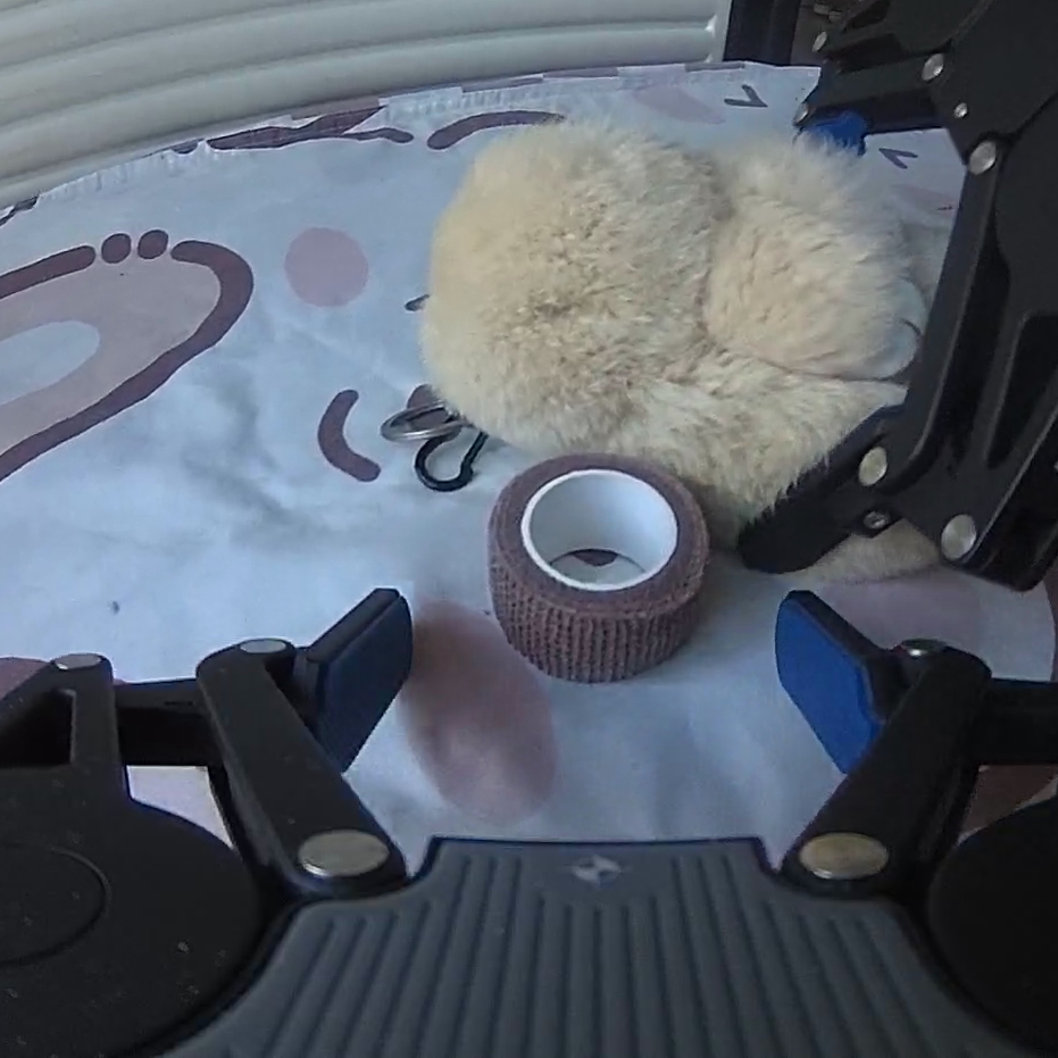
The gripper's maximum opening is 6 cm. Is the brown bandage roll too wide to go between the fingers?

nope

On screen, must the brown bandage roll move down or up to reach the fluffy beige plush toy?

up

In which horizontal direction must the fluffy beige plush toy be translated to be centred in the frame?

left

